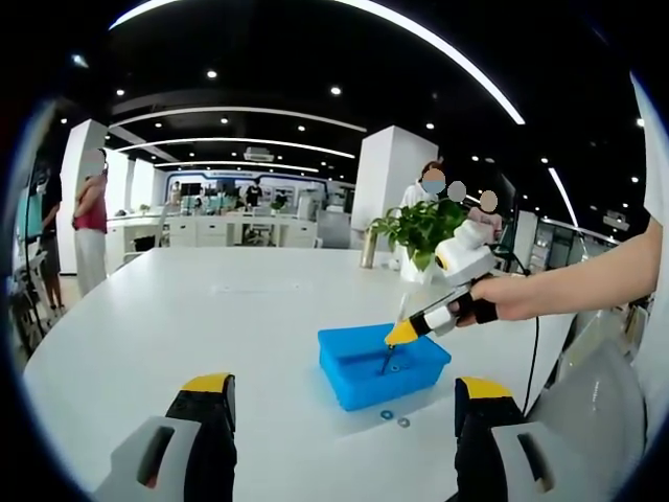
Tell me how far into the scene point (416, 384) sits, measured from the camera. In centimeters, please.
The estimated depth of point (416, 384) from the camera is 27 centimeters.

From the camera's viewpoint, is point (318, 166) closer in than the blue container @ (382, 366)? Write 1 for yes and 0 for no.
0

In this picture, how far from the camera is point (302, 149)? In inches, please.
Point (302, 149) lies at roughly 171 inches from the camera.

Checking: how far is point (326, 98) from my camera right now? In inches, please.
Point (326, 98) is at a depth of 93 inches.

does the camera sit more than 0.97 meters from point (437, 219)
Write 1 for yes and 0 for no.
0

